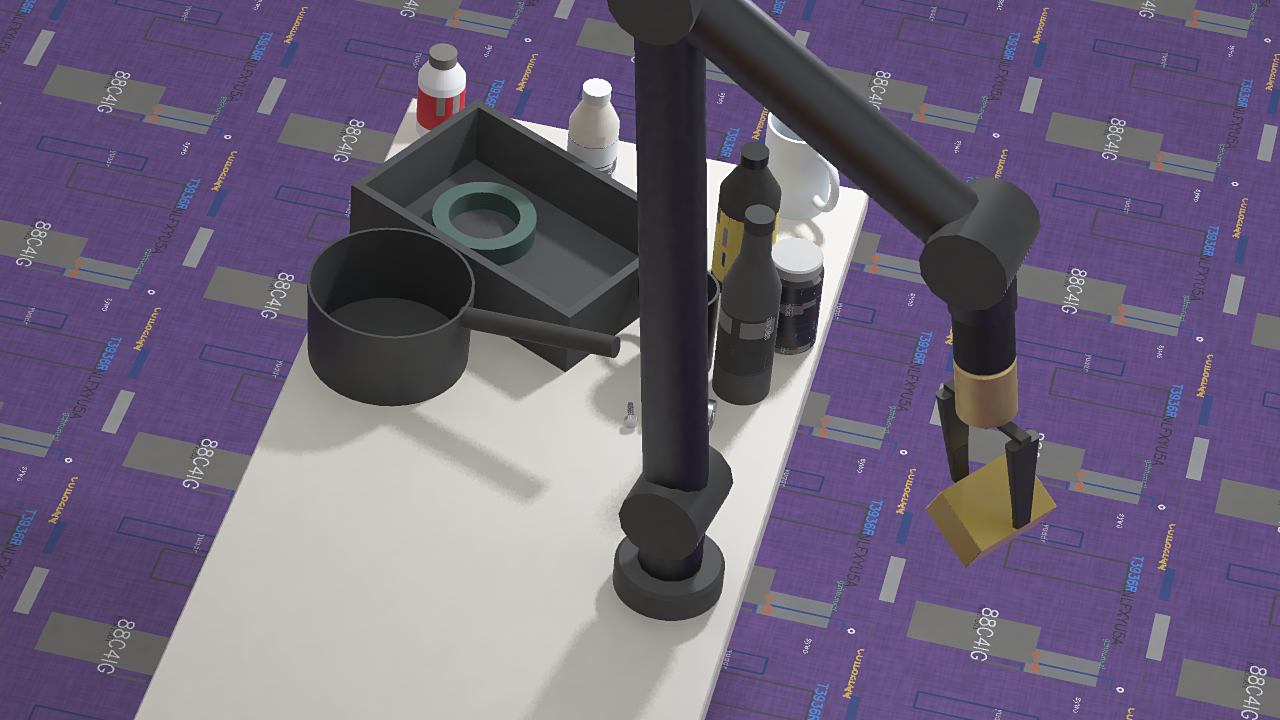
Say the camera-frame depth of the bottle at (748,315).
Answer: 4.66 m
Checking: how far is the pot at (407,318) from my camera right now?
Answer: 4.80 m
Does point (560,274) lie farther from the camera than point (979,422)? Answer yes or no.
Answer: Yes
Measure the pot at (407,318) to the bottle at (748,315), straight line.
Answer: 0.38 m
